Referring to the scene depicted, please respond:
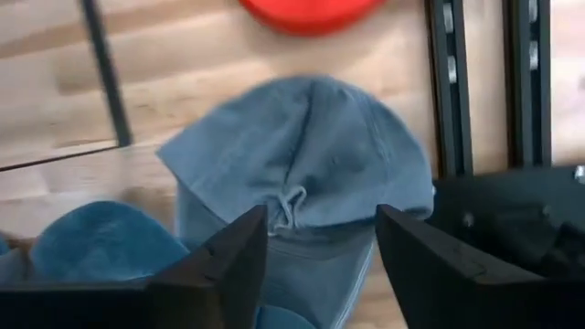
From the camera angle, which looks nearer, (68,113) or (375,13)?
(375,13)

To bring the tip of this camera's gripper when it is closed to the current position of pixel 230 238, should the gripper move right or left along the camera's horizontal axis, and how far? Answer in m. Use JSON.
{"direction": "left", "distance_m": 0.028}

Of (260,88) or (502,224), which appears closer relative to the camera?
(502,224)

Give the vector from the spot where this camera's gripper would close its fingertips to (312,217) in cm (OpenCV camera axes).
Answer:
(0.1, 2.2, 12.3)

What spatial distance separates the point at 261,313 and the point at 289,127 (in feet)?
0.535

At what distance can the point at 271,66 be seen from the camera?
0.252 m

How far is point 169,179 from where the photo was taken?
28.2cm

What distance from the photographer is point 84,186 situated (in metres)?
0.295

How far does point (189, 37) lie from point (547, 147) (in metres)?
0.302

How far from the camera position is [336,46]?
9.55 inches

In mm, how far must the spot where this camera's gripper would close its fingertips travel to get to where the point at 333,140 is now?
139

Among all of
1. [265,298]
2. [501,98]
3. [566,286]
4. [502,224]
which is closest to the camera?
[566,286]

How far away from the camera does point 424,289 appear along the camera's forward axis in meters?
0.074

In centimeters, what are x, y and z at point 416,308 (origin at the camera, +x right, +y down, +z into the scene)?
(3.1, 3.8, 7.8)

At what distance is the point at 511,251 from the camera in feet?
0.593

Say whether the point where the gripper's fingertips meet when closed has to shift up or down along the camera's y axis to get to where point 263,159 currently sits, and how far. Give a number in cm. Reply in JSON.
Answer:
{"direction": "up", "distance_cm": 2.3}

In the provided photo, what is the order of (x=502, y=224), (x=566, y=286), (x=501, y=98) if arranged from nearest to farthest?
(x=566, y=286), (x=502, y=224), (x=501, y=98)

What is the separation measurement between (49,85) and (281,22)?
233mm

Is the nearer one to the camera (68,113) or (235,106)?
(235,106)

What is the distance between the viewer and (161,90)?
10.53 inches

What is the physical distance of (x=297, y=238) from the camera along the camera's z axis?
0.824ft

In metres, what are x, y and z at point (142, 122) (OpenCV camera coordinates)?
(-0.145, -0.040, 0.275)

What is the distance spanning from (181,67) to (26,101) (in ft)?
0.540

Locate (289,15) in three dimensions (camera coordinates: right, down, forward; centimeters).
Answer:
(-0.6, -11.0, 21.8)

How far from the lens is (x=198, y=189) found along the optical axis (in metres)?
0.239

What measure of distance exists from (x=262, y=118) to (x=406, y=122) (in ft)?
0.394

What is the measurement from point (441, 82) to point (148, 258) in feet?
0.936
